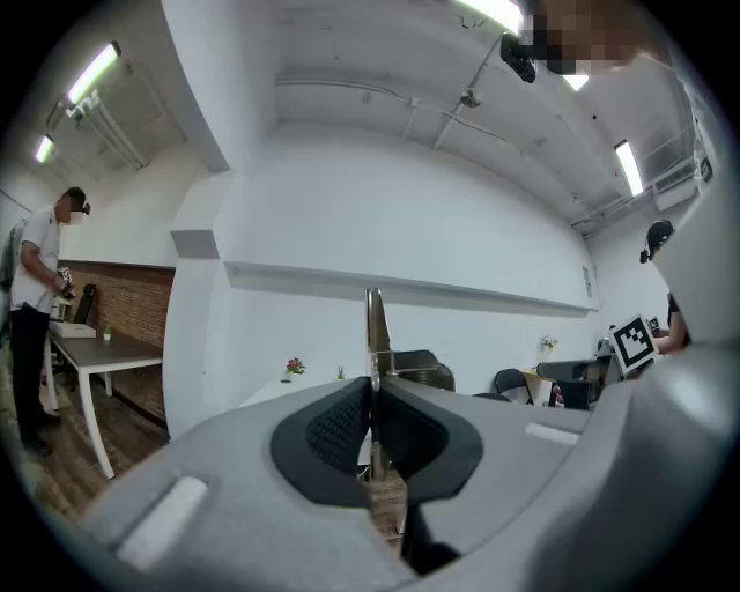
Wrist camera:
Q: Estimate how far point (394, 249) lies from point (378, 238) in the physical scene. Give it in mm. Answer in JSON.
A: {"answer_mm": 136}
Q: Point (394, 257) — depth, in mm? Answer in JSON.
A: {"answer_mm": 1190}
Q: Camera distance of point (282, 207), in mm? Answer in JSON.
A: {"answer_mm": 1113}
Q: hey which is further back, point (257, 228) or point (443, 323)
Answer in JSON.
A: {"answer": "point (443, 323)"}
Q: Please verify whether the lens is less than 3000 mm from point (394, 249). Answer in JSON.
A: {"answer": true}
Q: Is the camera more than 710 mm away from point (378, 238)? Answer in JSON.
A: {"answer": true}
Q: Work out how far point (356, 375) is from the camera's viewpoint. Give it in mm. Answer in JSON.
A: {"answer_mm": 1146}
